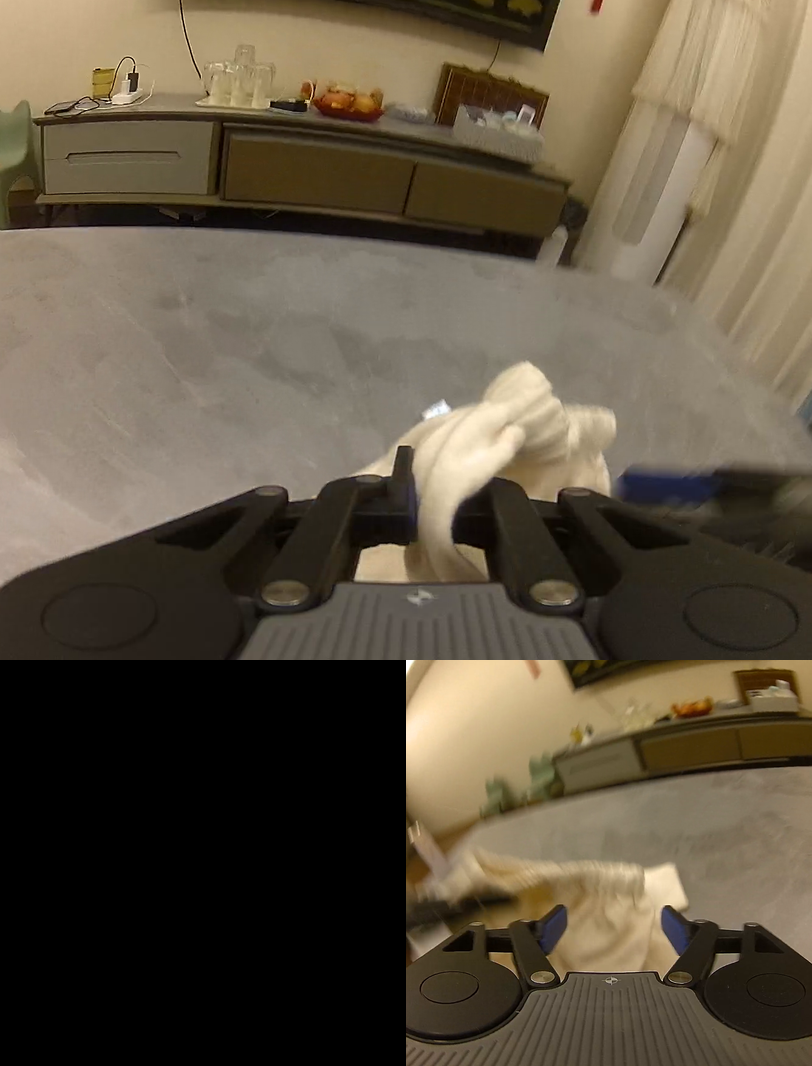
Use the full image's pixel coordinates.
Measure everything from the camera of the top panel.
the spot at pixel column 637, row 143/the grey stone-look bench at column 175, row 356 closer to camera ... The grey stone-look bench at column 175, row 356.
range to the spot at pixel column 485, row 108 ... 154 cm.
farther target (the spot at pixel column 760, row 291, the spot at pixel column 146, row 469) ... The spot at pixel column 760, row 291.
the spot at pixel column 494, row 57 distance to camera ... 146 cm.
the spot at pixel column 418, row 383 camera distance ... 33 cm.
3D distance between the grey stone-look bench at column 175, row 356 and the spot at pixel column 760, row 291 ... 173 cm.
